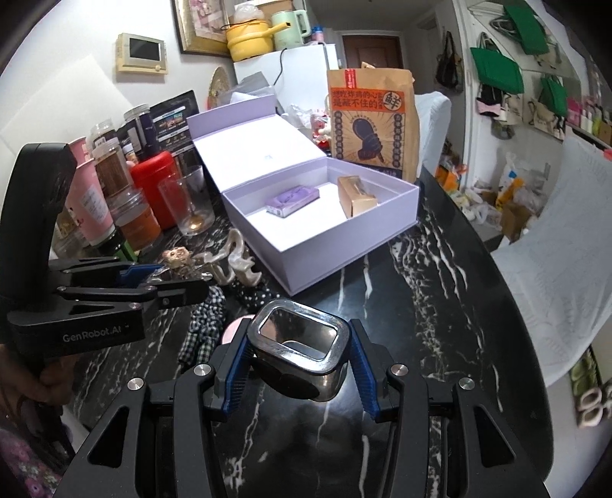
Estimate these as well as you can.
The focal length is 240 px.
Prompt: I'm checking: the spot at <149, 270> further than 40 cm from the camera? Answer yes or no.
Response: No.

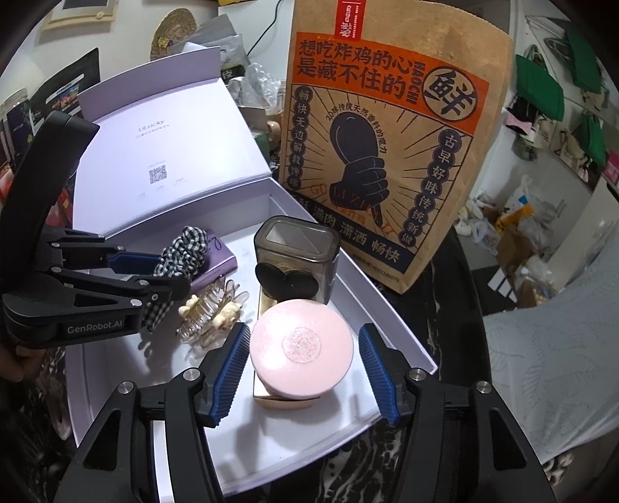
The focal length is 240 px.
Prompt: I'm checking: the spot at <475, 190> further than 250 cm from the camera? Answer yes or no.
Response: No.

